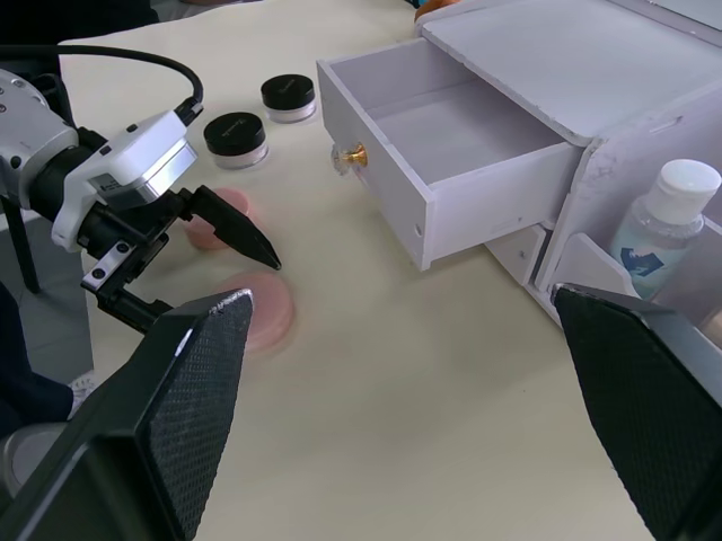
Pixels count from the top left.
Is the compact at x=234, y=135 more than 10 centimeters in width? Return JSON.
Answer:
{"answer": false}
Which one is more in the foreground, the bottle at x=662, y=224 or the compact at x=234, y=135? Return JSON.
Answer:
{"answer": "bottle"}
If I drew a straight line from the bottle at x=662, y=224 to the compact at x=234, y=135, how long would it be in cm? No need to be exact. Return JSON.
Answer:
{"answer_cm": 33}
